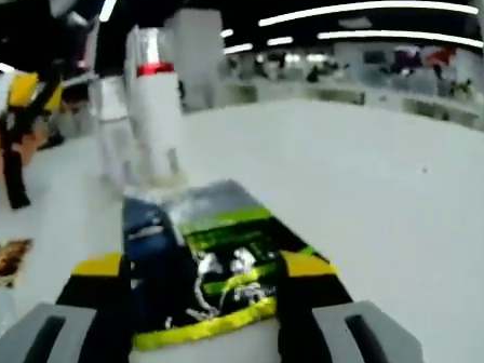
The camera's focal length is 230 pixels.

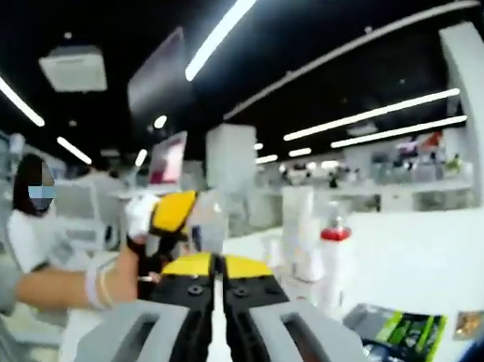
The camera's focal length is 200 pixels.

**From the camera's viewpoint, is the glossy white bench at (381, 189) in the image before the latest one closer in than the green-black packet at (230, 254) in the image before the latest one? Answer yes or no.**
No.

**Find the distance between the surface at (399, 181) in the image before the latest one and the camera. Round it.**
0.22 meters.

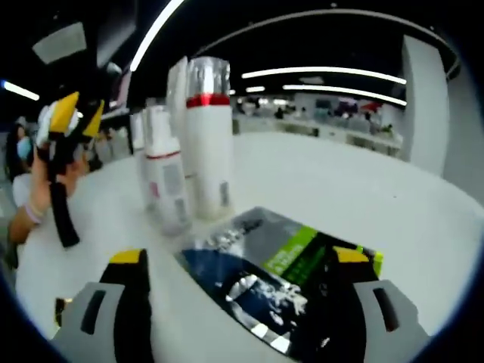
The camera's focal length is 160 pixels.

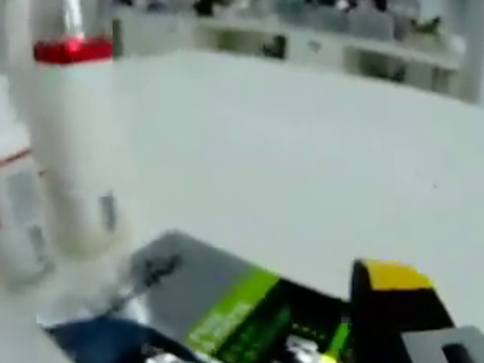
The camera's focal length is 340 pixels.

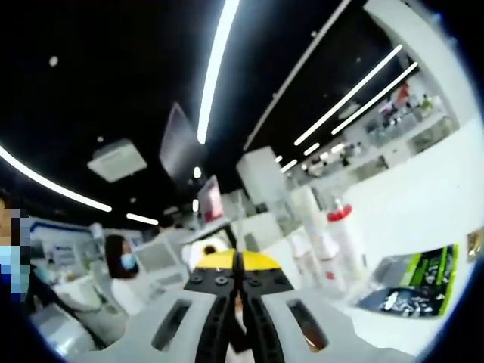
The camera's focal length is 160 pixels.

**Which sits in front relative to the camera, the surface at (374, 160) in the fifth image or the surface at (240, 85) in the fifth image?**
The surface at (374, 160) in the fifth image.

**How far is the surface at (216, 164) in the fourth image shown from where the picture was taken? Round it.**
0.33 meters.

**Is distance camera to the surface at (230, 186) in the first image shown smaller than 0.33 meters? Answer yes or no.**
Yes.

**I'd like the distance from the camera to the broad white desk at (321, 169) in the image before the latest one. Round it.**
0.34 meters.

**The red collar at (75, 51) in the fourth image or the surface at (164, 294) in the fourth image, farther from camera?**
The surface at (164, 294) in the fourth image.

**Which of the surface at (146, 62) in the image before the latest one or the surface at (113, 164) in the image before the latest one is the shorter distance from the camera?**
The surface at (113, 164) in the image before the latest one.

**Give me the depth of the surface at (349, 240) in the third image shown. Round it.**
0.13 meters.

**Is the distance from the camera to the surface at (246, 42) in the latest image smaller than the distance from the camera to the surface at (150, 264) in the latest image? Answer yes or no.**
No.

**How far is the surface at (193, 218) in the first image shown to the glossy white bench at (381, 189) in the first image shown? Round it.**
0.19 meters.

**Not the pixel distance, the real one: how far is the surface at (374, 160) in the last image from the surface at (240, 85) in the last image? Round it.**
2.59 meters.

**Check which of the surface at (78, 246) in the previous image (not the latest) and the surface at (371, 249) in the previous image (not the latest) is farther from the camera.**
The surface at (371, 249) in the previous image (not the latest).

